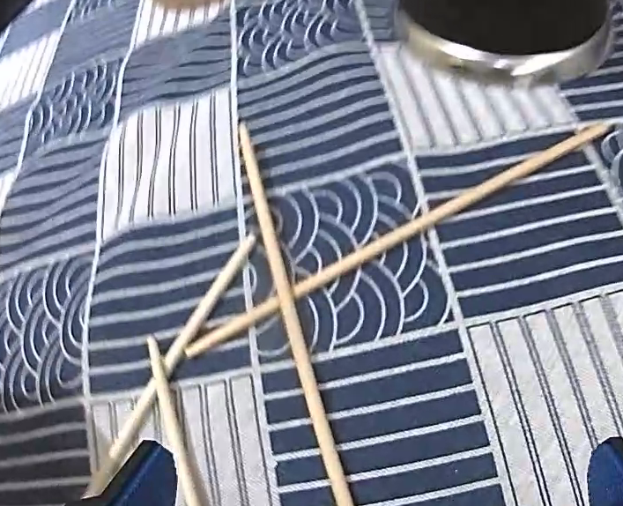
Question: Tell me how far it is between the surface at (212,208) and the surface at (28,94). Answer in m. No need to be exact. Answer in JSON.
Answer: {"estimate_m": 0.21}

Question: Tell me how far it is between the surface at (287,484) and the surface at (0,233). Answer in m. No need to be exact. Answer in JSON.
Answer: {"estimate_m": 0.21}

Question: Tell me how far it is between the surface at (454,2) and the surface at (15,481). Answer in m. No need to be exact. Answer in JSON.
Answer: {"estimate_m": 0.28}

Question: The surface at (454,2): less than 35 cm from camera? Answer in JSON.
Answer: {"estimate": true}

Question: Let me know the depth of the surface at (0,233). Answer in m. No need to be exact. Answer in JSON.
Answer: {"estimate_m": 0.27}

